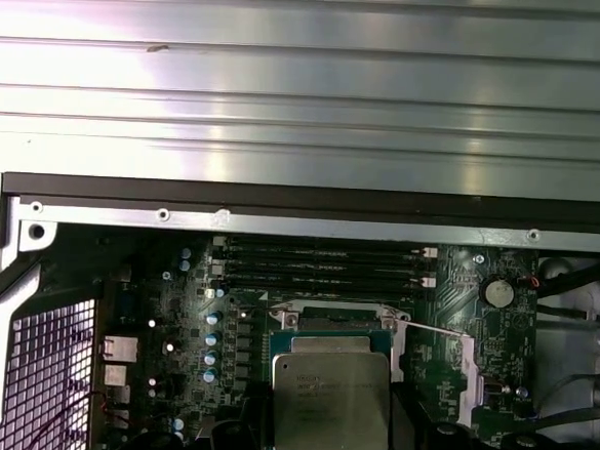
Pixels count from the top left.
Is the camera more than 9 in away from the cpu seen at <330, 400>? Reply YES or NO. NO
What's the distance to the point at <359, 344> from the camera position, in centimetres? 15.5 cm, roughly.
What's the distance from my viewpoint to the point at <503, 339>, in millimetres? 294 mm, roughly.
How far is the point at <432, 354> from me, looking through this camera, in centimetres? Its depth is about 29.6 cm.
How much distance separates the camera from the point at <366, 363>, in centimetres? Around 14.9 cm.
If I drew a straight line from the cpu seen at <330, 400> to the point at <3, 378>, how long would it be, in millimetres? About 138 mm, straight-line.
